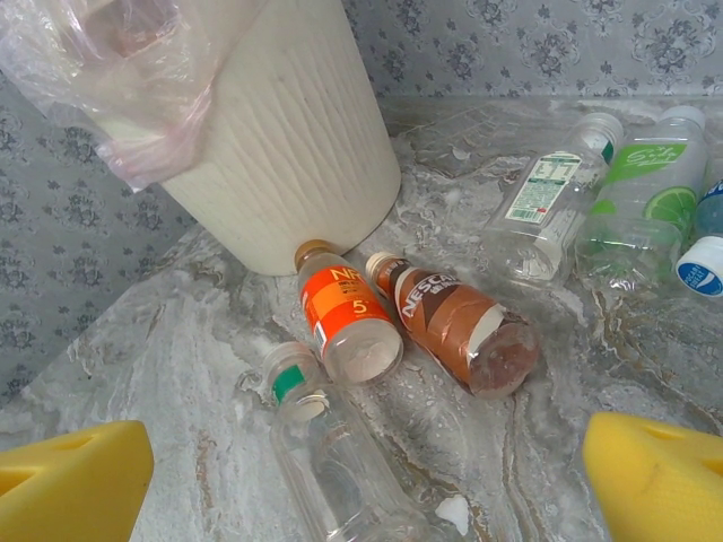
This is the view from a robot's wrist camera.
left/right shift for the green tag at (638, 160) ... right by 18.8 cm
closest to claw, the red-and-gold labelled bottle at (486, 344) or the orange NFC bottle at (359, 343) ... the red-and-gold labelled bottle
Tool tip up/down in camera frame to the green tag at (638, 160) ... up
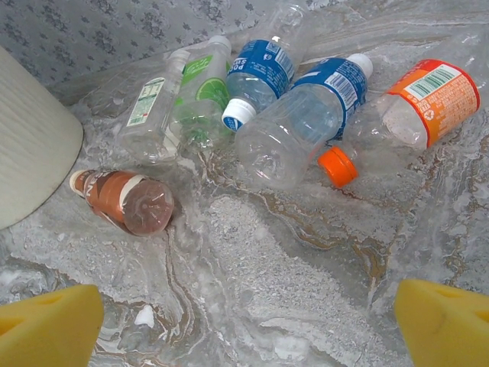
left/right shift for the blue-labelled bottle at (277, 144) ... right by 2.3 cm
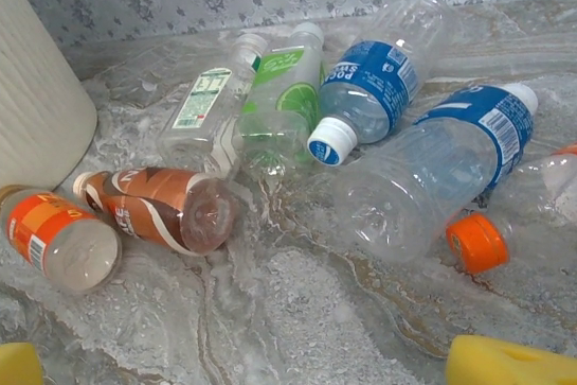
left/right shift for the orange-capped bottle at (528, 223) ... right by 17.3 cm
